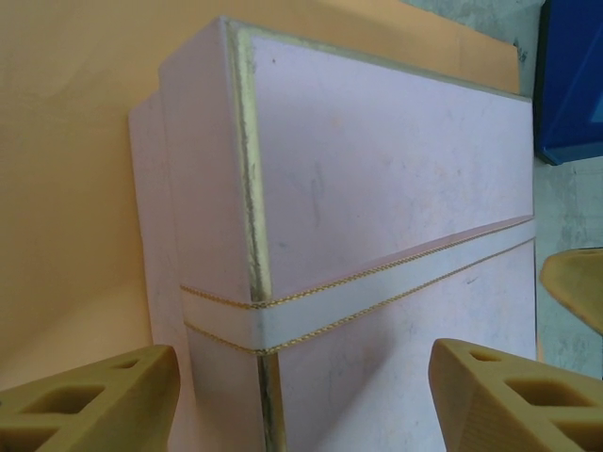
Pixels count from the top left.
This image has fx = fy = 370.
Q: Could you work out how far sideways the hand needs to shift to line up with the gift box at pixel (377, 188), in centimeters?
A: right: 2
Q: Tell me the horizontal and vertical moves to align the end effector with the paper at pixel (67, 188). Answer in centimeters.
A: left: 7 / up: 3
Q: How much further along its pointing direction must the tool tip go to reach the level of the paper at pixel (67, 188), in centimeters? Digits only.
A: 3
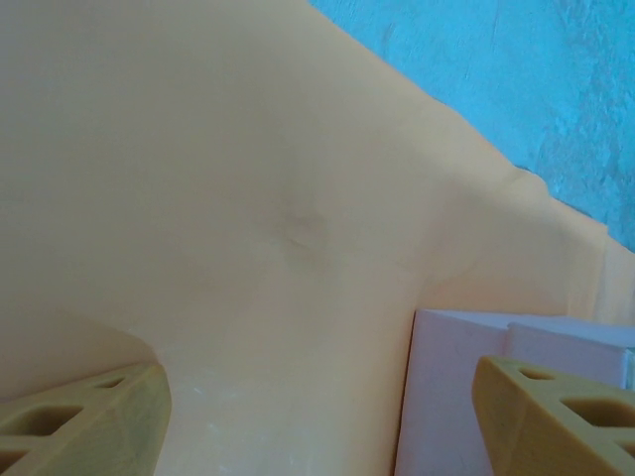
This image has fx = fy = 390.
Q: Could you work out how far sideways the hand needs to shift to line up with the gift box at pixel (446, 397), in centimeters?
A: right: 5
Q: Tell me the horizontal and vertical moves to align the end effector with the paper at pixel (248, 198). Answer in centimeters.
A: left: 2 / up: 3
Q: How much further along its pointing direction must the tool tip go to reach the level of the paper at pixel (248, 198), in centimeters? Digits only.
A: 3
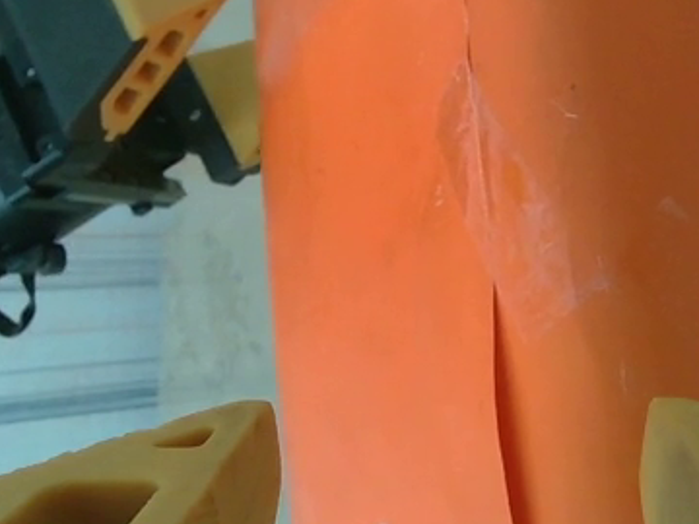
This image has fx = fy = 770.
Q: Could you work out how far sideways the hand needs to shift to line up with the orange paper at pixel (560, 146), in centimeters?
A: right: 2
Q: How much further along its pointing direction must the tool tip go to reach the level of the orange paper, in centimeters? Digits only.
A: 6
